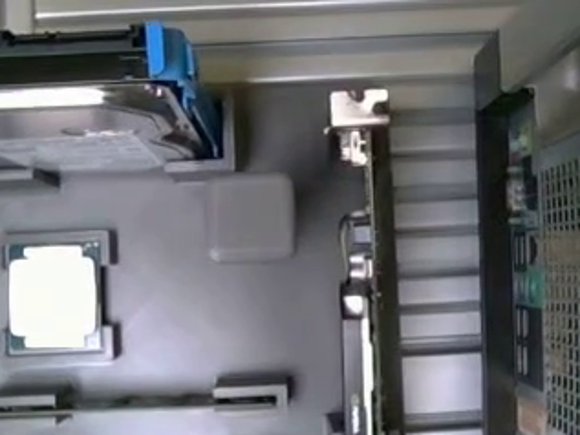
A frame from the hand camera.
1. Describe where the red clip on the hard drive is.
The clip is blue, not red; it's on the drive's right end.
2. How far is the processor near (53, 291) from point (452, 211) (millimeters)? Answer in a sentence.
Measured point to point, the processor near (53, 291) and point (452, 211) are 204 mm apart.
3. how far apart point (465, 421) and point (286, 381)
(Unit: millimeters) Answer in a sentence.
The vector from point (465, 421) to point (286, 381) has a length of 98 mm.
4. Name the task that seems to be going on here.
Sorting or assembling computer parts
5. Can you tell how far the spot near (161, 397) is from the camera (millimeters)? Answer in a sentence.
In this image, the depth of the spot near (161, 397) is roughly 354 mm.
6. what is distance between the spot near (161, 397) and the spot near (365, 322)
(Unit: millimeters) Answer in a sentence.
The actual distance between the spot near (161, 397) and the spot near (365, 322) is close to 124 mm.
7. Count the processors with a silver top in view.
There is one processor.
